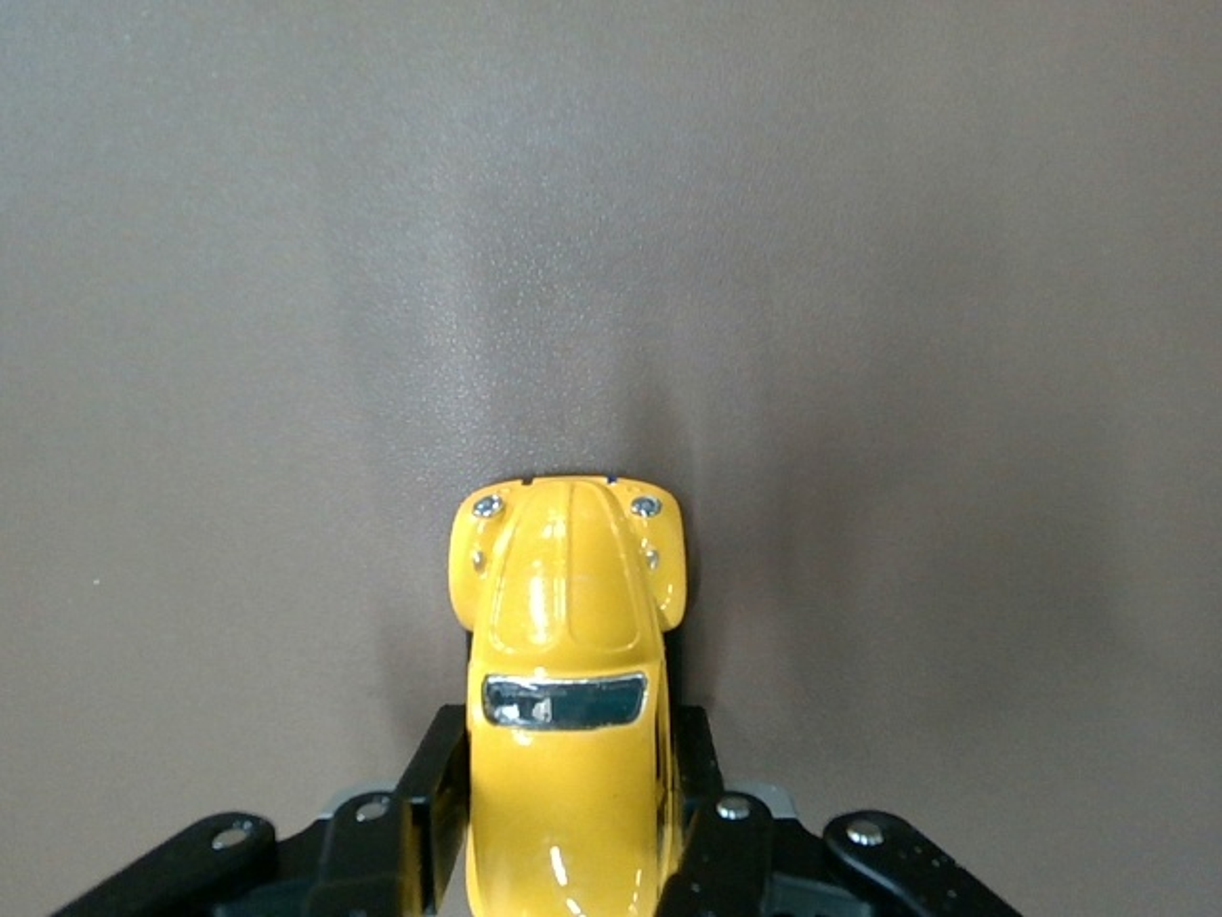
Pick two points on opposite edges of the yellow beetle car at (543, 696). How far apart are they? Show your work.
True span: about 3.8 cm
Endpoints: (466, 696), (669, 696)
Apparent span = 669 - 466 = 203 px
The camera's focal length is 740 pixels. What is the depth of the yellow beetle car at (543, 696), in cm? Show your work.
Distance = focal length * true span / apparent span = 740 * 3.8 / 203 = 13.9 cm
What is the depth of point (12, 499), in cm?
16.6
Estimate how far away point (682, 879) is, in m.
0.092
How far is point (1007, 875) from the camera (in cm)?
16.2
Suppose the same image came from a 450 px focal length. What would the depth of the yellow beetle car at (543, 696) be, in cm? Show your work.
Distance = focal length * true span / apparent span = 450 * 3.8 / 203 = 8.4 cm
